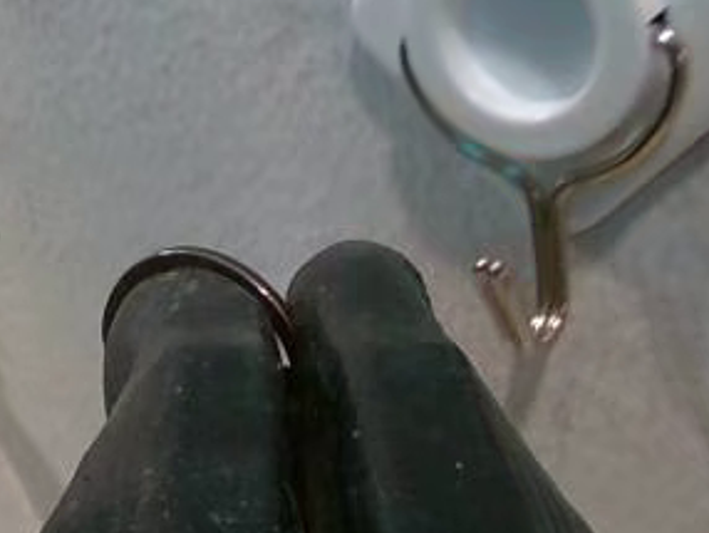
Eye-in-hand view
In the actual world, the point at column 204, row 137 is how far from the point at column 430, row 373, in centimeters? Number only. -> 9.5
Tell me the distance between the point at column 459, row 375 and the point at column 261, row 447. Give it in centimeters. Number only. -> 2.1
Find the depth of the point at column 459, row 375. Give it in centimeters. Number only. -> 8.2
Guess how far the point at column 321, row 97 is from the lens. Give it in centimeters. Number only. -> 14.2
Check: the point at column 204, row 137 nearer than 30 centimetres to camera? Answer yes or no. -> yes
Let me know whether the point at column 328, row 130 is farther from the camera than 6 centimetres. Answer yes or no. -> yes
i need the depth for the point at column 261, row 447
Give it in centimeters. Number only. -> 6.8
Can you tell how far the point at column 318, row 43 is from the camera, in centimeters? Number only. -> 13.8
